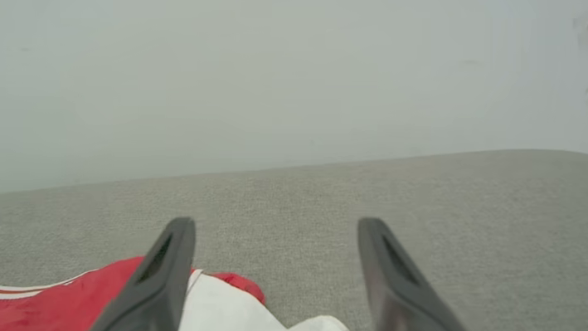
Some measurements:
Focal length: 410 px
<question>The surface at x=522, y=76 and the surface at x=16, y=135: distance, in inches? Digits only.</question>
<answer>31.8</answer>
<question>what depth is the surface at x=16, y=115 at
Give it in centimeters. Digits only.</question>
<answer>64.9</answer>
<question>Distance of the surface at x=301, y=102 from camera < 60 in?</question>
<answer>Yes.</answer>
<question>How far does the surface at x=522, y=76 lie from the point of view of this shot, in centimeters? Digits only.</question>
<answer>62.8</answer>
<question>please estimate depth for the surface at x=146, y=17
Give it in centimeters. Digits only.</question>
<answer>59.4</answer>
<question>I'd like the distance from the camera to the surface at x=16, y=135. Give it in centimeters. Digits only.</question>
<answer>66.1</answer>
